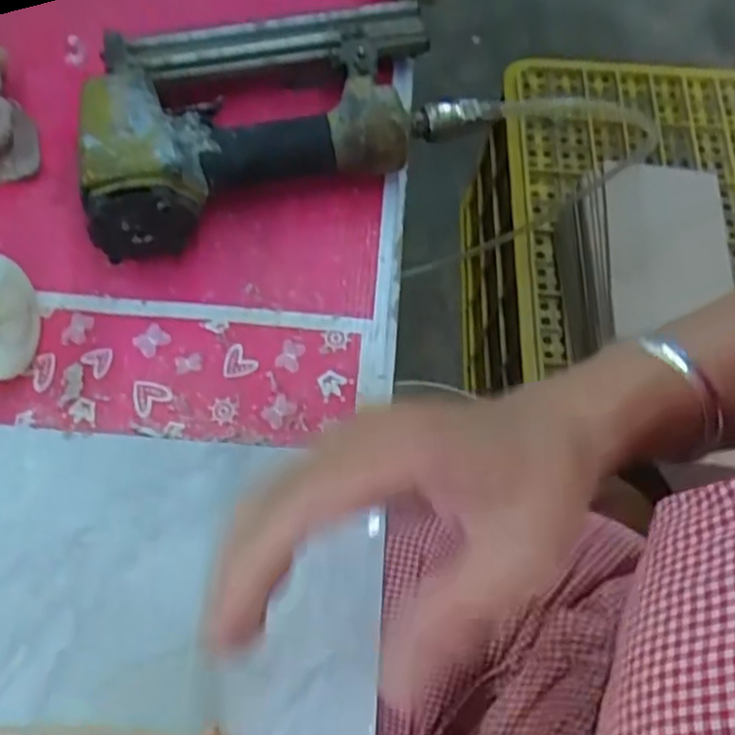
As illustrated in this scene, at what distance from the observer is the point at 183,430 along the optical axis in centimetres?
40.2

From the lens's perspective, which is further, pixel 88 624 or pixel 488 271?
pixel 488 271

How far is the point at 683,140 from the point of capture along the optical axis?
1.026 metres

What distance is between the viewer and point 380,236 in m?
0.459

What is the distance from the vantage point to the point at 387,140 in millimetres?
437

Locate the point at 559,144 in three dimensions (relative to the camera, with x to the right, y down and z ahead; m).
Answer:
(0.266, -0.310, 1.044)

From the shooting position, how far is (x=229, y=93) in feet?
1.616

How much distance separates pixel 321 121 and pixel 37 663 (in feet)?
1.076

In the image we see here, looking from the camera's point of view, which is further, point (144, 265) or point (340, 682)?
point (144, 265)

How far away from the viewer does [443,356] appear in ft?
3.691

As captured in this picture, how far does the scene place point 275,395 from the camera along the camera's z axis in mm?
410

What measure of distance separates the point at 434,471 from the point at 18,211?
0.342m

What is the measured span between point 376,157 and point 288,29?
0.113 m

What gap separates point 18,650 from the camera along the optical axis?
1.100 feet

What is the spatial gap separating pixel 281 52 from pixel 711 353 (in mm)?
330

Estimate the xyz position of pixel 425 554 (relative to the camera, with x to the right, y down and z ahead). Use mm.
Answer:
(18, 60, 236)

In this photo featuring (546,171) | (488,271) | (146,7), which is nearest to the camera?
(146,7)

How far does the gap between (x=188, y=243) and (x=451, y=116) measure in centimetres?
18.1

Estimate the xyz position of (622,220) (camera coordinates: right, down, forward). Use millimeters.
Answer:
(263, -151, 774)

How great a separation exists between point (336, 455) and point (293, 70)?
0.323 m

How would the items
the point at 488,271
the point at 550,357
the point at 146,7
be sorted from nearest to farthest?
the point at 146,7 → the point at 550,357 → the point at 488,271

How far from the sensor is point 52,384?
16.06 inches

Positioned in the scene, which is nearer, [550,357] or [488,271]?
[550,357]
